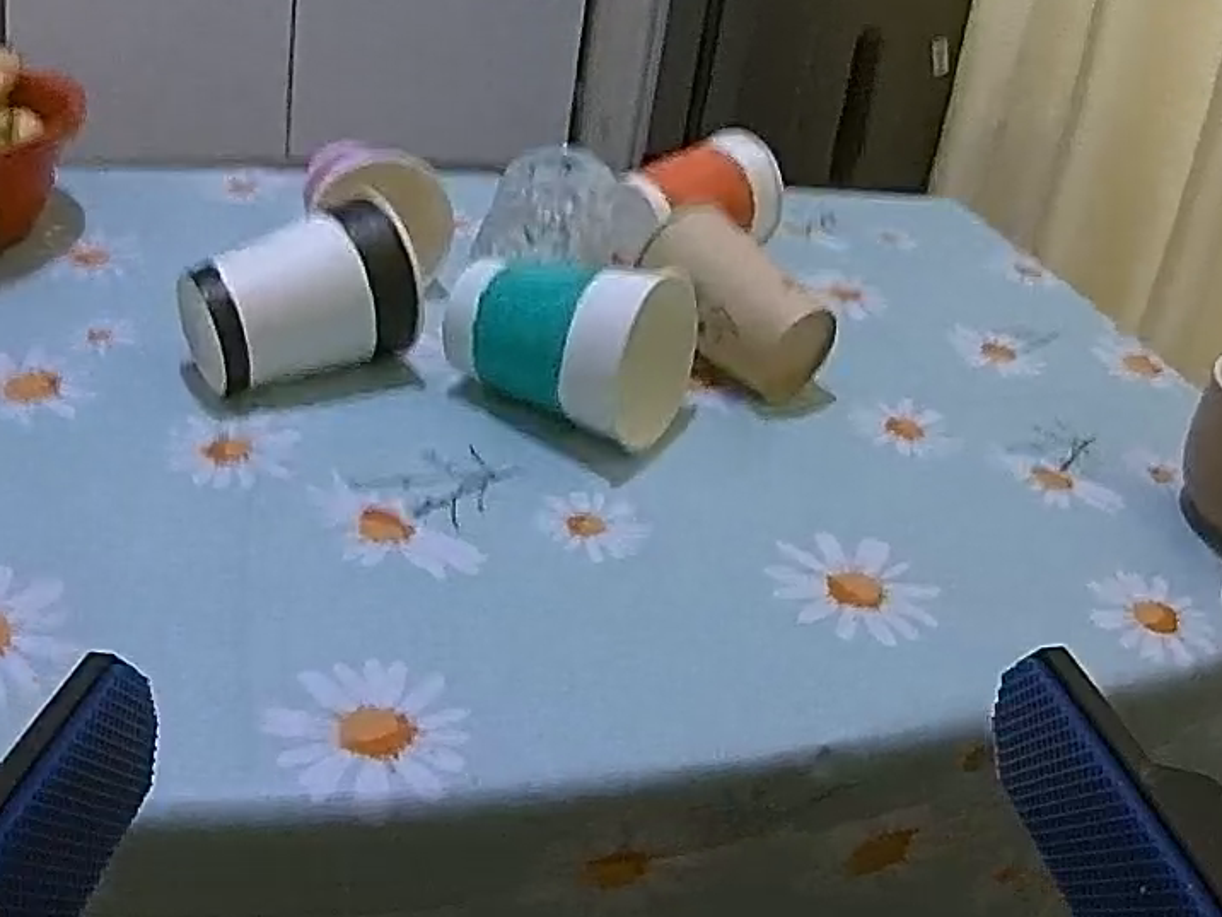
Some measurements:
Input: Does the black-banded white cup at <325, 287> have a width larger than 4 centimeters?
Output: Yes.
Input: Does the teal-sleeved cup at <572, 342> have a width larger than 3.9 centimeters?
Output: Yes.
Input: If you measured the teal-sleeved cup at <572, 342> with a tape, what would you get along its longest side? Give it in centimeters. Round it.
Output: 10 centimeters.
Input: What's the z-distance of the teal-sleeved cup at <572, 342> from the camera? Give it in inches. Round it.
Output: 16 inches.
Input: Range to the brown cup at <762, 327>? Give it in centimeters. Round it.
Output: 47 centimeters.
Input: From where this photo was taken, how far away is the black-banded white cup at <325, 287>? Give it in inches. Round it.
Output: 17 inches.
